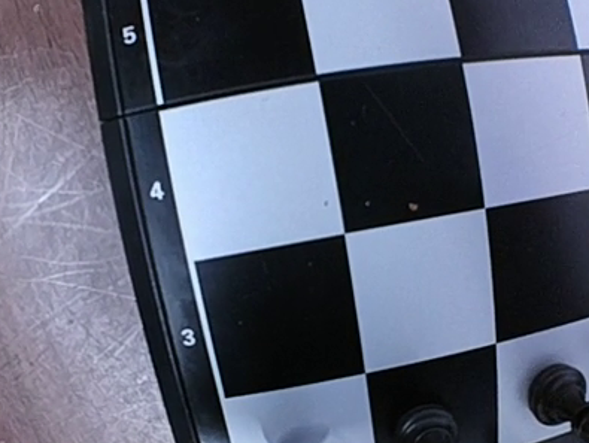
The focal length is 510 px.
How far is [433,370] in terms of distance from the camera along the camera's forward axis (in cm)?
10.8

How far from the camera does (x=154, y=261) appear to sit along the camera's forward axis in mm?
102

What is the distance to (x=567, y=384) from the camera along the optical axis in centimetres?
10.4

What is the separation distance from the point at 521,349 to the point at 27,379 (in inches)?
5.00

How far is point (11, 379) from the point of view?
0.119 metres

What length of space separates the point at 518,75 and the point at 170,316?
0.092m

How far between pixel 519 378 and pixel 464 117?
0.206 feet

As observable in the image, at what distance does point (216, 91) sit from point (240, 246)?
0.032m

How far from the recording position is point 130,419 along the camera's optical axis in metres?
0.122

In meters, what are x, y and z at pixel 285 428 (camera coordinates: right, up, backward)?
(-0.002, -0.047, -0.108)

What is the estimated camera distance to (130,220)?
0.333 ft

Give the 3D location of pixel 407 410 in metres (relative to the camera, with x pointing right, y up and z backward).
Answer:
(0.026, -0.043, -0.109)

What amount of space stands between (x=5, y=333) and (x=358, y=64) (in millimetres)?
110

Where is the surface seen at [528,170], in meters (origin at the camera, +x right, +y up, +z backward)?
(0.052, 0.012, -0.104)

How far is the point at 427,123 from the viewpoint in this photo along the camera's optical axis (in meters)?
0.102

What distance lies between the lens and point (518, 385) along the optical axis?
0.110 meters

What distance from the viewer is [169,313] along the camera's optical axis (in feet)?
0.339
